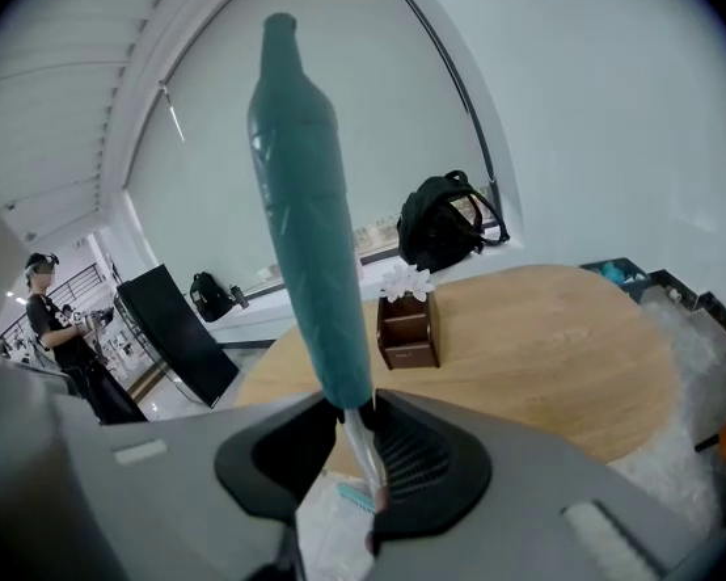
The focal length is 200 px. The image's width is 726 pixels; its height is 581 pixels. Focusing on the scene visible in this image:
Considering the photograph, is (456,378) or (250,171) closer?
(456,378)

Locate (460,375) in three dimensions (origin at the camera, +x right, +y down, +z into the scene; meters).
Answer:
(0.165, 0.142, 0.298)

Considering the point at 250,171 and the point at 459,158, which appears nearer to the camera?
the point at 459,158

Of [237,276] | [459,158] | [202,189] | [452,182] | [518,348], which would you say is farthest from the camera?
[237,276]

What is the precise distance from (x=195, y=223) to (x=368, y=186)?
5.074 ft

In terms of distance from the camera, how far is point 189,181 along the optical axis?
3.795ft

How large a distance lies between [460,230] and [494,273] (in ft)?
0.90

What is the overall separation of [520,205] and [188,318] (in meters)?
1.99

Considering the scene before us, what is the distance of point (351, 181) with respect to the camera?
0.93 meters

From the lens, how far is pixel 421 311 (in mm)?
372

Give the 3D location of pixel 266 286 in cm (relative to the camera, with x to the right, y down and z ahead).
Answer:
(-84.5, -3.7, 162.6)

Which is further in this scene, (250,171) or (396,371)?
(250,171)

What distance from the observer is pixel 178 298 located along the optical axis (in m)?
1.10

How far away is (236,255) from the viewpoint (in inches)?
55.32

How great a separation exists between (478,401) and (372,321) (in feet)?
1.11

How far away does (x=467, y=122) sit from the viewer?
659mm

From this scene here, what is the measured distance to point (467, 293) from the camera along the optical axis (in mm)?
477

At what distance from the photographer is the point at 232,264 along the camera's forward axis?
1.48 meters

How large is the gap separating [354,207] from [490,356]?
930 millimetres

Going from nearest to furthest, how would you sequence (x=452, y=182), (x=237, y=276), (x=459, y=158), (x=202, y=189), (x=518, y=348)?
(x=518, y=348), (x=452, y=182), (x=459, y=158), (x=202, y=189), (x=237, y=276)

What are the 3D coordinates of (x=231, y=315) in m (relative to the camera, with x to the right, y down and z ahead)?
(-1.201, 0.224, 1.591)

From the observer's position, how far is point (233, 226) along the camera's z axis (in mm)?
1265

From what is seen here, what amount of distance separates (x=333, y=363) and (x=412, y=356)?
294 millimetres
